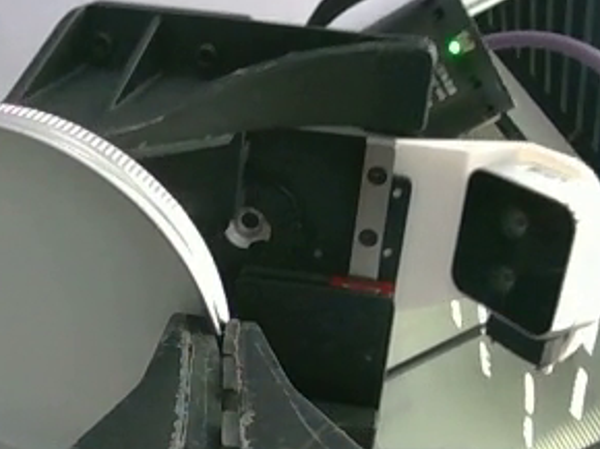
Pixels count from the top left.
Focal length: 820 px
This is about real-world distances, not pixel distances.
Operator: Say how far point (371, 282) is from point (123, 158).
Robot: Just about 0.136 metres.
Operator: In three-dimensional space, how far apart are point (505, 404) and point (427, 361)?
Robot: 0.449 metres or so.
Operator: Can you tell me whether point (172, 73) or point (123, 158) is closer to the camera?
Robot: Going with point (123, 158).
